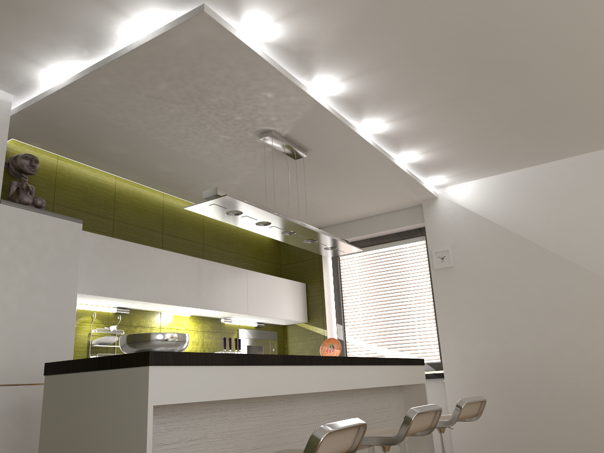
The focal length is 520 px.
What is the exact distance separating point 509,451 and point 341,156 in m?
2.80

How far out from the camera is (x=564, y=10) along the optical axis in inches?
106

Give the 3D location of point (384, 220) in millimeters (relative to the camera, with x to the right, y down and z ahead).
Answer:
(870, -59, 5530)

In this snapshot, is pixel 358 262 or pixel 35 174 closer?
pixel 35 174

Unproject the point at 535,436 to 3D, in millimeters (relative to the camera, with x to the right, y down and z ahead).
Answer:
(1894, 1703, 4248)

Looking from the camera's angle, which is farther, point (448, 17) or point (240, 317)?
point (240, 317)

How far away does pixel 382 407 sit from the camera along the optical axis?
13.1 ft

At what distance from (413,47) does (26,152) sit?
2713 millimetres

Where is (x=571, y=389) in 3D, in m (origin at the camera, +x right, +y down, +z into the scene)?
(2.16, 1.30, 4.18)

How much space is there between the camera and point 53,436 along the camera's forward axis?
2.15 m

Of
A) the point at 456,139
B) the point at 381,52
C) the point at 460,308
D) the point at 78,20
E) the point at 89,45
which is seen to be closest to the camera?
the point at 78,20

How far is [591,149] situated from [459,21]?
2389 mm

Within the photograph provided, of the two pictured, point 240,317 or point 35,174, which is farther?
point 240,317

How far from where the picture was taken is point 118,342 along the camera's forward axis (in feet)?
13.1

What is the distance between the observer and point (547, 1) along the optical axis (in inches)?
103

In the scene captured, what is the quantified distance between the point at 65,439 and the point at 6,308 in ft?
3.61

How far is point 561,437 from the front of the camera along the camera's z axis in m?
4.14

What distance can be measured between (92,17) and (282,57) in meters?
1.00

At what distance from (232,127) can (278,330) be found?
116 inches

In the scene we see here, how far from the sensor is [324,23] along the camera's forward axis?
2689 millimetres

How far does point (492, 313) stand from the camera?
4.63m

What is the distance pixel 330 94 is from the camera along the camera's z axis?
3.36 m

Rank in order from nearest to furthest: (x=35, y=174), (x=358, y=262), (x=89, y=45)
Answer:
1. (x=89, y=45)
2. (x=35, y=174)
3. (x=358, y=262)
